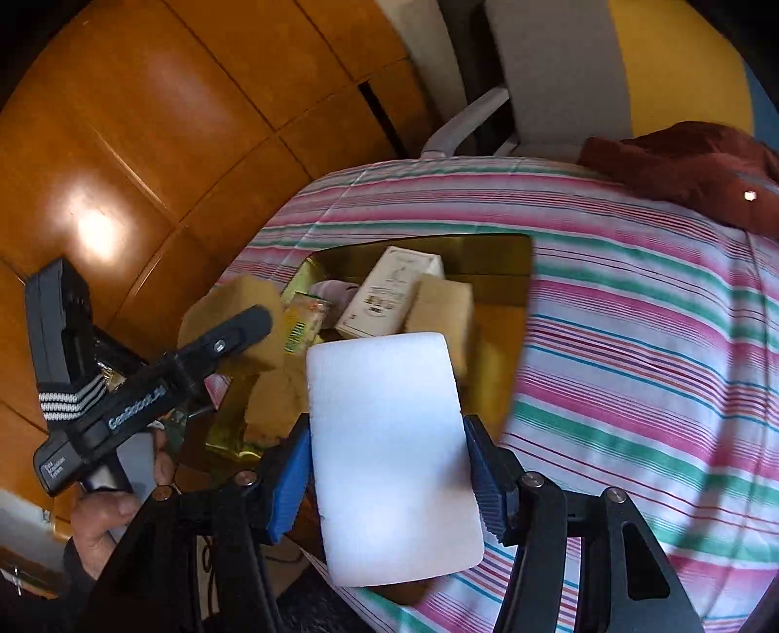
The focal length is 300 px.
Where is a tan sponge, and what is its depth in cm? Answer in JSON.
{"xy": [443, 312], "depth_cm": 20.7}
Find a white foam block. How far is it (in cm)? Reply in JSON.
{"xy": [390, 414], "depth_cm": 11.0}
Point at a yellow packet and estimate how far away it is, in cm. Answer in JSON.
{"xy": [305, 322], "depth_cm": 29.0}
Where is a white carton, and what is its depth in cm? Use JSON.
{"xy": [390, 297], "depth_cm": 24.4}
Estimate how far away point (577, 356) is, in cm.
19.6
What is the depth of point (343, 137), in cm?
84.8
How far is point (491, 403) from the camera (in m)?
0.213
